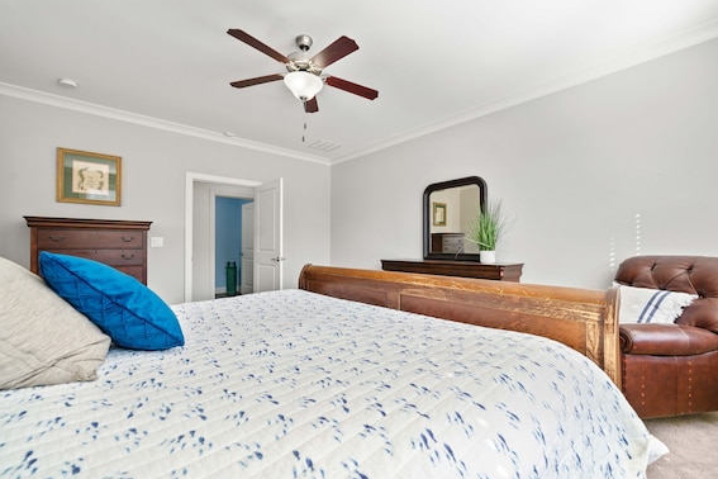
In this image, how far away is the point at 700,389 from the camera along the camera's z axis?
1699mm

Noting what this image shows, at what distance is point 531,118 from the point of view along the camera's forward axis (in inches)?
122

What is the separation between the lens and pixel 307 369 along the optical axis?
95 centimetres

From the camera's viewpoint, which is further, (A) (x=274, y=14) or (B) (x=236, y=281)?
(B) (x=236, y=281)

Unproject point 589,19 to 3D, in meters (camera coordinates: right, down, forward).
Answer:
(1.52, -1.44, 2.12)

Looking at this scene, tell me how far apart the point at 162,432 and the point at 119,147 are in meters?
4.06

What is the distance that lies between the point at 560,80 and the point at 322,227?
12.2 ft

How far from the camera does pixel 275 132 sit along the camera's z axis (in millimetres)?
4260

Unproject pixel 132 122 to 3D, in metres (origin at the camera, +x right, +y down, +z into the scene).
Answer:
(-2.51, -1.30, 3.82)

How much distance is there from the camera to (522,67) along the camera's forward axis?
2695mm

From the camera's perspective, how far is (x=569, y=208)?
283 centimetres

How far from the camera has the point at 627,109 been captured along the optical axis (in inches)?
99.8

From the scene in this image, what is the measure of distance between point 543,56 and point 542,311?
2.21 m

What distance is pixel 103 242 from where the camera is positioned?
10.4 ft

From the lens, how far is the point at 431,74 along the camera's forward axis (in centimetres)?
281

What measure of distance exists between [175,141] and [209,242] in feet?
7.30

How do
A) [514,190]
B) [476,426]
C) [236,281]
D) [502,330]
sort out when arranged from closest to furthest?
[476,426] → [502,330] → [514,190] → [236,281]

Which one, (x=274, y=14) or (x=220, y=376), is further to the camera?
(x=274, y=14)

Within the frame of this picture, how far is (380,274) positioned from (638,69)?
259 centimetres

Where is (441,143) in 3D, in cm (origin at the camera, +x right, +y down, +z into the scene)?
(99, -114, 390)

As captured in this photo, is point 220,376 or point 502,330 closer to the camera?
point 220,376

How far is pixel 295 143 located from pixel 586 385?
4.43 m

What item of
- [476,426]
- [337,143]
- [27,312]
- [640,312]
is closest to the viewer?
[476,426]
